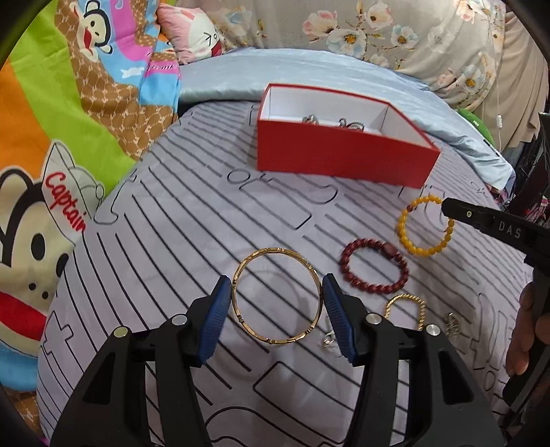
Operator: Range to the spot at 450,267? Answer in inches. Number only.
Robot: 6.6
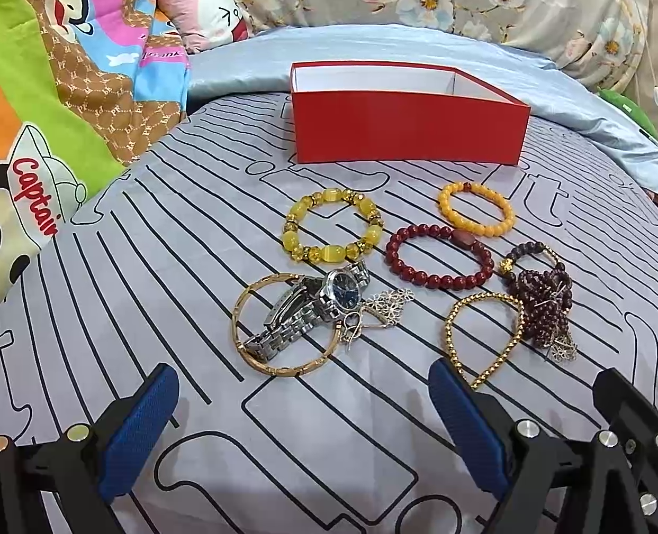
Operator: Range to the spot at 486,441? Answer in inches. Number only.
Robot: 2.7
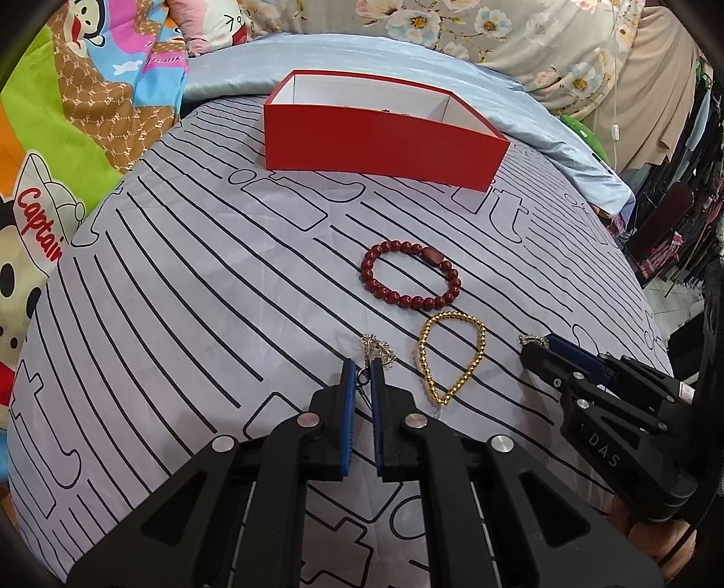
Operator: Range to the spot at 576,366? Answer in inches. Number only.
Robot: 4.7
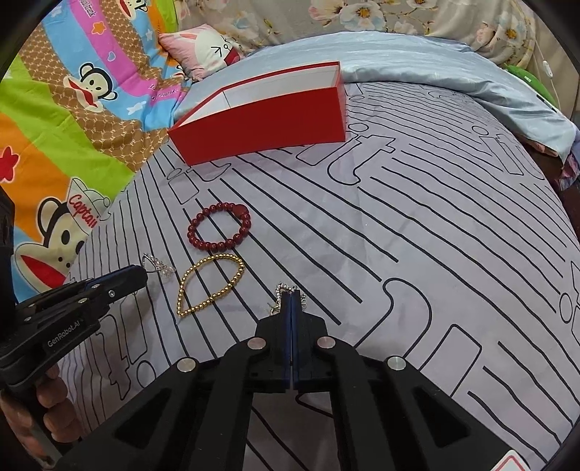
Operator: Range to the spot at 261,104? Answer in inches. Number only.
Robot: 7.9
